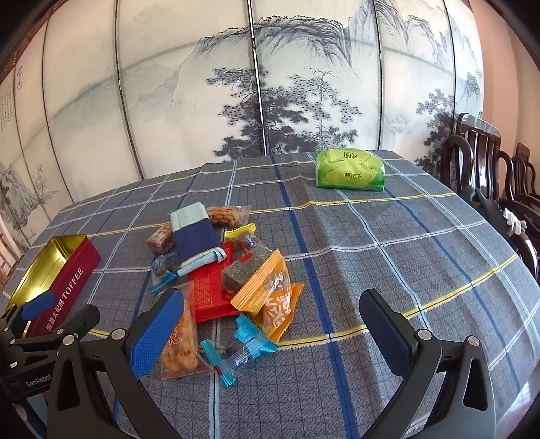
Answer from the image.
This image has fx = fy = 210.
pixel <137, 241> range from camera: 30.5cm
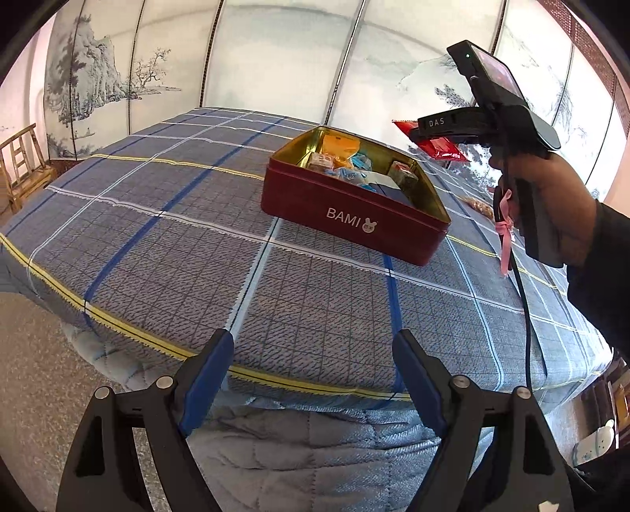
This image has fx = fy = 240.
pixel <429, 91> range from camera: 61.7cm
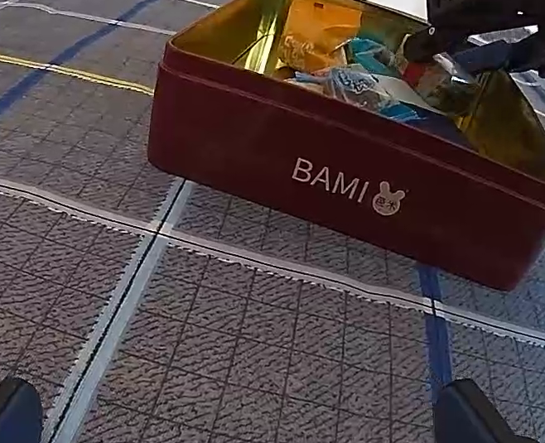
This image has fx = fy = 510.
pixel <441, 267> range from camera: 20.3cm
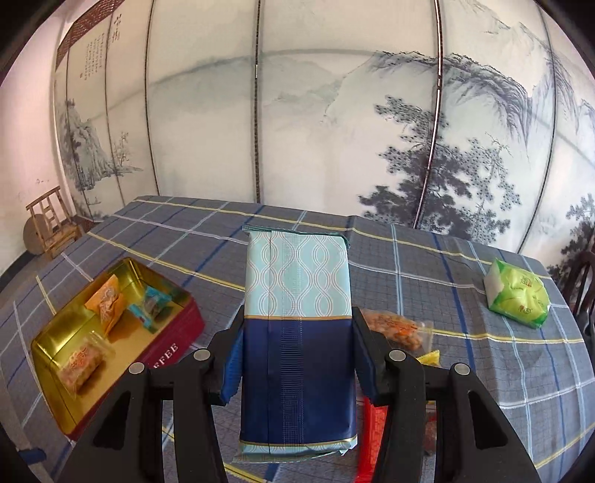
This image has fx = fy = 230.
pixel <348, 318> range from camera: 10.5cm
